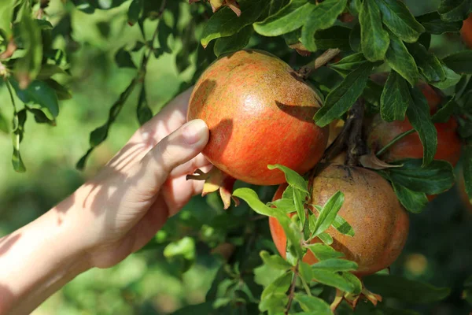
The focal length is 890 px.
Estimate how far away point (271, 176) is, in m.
0.565
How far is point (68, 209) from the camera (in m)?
0.734
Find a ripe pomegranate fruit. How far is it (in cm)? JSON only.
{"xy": [258, 117], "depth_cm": 54.4}
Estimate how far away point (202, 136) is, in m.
0.563
